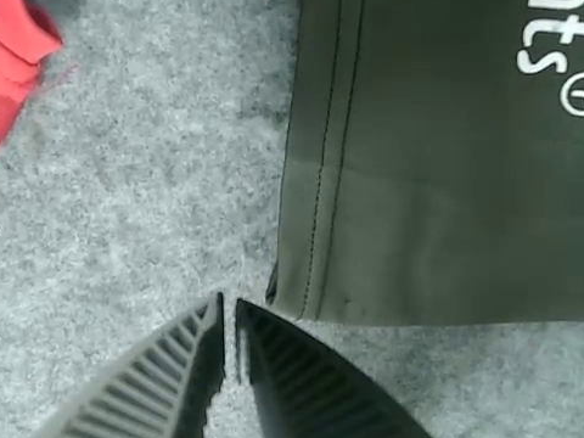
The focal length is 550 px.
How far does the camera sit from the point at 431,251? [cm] 18.6
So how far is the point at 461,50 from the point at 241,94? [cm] 6.2
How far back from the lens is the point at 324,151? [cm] 16.4
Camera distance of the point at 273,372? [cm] 10.3
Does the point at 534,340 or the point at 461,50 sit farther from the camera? point at 534,340
